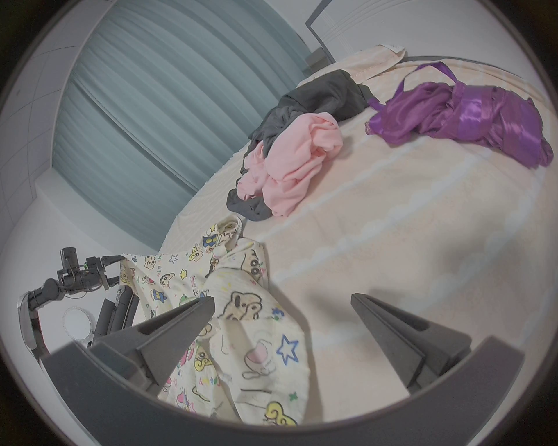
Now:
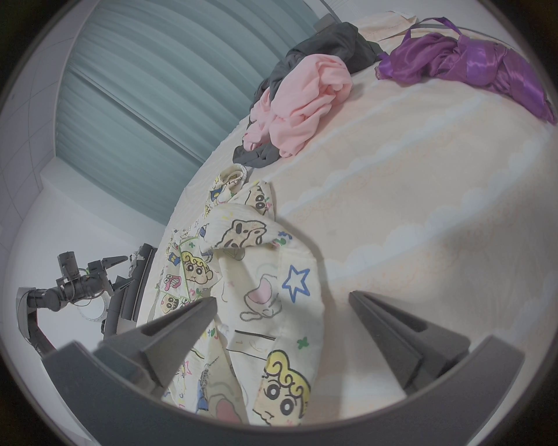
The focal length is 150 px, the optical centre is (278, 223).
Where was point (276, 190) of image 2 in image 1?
[269, 253]
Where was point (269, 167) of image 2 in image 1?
[262, 224]
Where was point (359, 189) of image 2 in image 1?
[342, 269]
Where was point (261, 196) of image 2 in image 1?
[255, 261]
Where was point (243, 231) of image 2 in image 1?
[241, 304]
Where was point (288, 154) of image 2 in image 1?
[280, 214]
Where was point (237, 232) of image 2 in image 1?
[236, 306]
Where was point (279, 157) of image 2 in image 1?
[271, 215]
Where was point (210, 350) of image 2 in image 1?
[215, 396]
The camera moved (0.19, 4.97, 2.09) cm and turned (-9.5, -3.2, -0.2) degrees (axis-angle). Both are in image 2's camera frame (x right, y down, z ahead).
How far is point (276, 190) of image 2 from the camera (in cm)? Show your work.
Match in image 1: (269, 253)
Lens distortion: small
Corrected for the turn = (269, 253) rotated by (9.5, 3.2, 0.2) degrees = (277, 228)
Shift in y = 228 - 190 = 38 px
Pixels from centre = 228 - 223 = 5 px
Depth = (focal length × move down - pixels from centre × move ahead) / shift = (150 × 4.97 - 5 × 2.09) / 38 = (745.5 - 10.45) / 38 = 735.05 / 38 = 19.3 cm
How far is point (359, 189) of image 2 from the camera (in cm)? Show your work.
Match in image 1: (342, 269)
Lens distortion: too large to triangulate
Depth ≈ 11.2 cm
